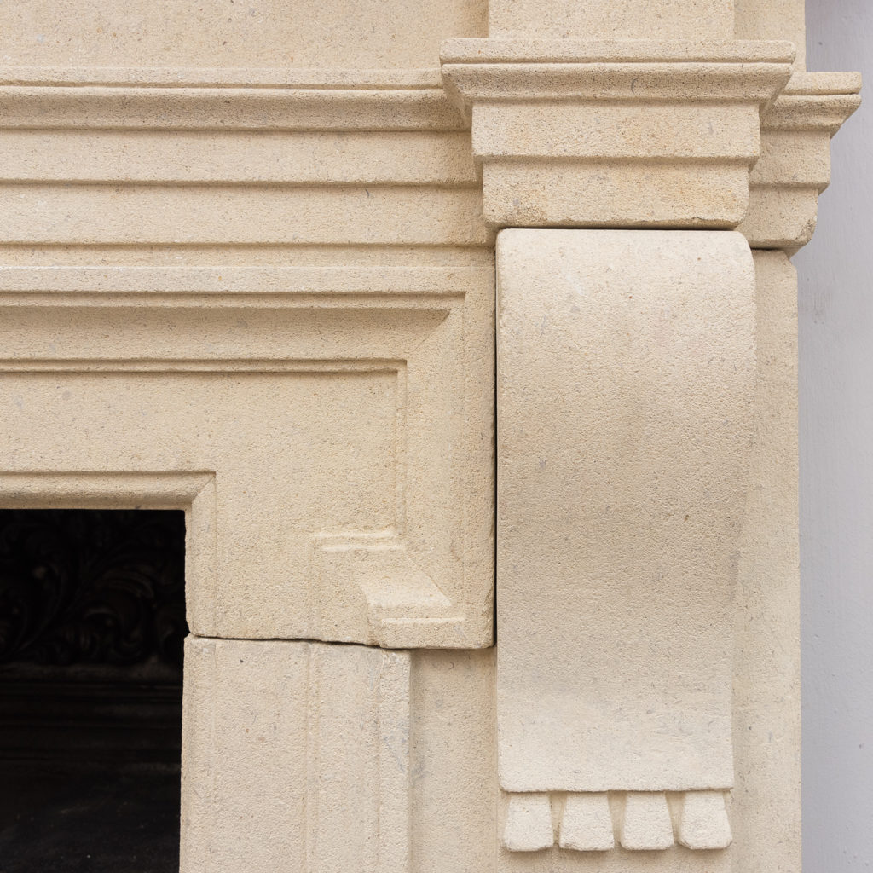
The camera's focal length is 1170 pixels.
Can the hand, opened 0.3 meters, get around the corbel tassel block at x=623, y=513? Return a boolean. True
How far into the scene is the corbel tassel block at x=623, y=513, counting from the camera (metres)? Tell me briefly. About 0.716 meters.
Measure longest side of the corbel tassel block at x=623, y=513. (Unit: metres) Tell me briefly. 0.371 meters or so.
Measure the corbel tassel block at x=623, y=513 to the stepped cornice moulding at x=615, y=129, straight line. (Unit: metres) Tell me briefly. ~0.236 meters
